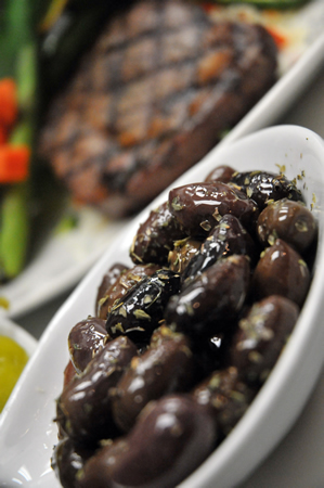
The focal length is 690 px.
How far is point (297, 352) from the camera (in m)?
0.128
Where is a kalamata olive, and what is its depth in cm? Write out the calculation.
Position in the image: (94, 394)
Edges: (73, 439), (122, 336)
Span in the image = √((122 − 73)² + (439 − 336)²) = 114 px
True span ≈ 2.4 cm
Depth = focal length × true span / span in the image = 690 × 2.4 / 114 = 14.5 cm
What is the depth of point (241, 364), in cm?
13.4
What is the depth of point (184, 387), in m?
0.139
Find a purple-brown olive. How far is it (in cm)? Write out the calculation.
Position in the image: (153, 376)
Edges: (114, 419), (186, 337)
Span in the image = √((186 − 114)² + (419 − 337)²) = 109 px
True span ≈ 2.2 cm
Depth = focal length × true span / span in the image = 690 × 2.2 / 109 = 13.9 cm
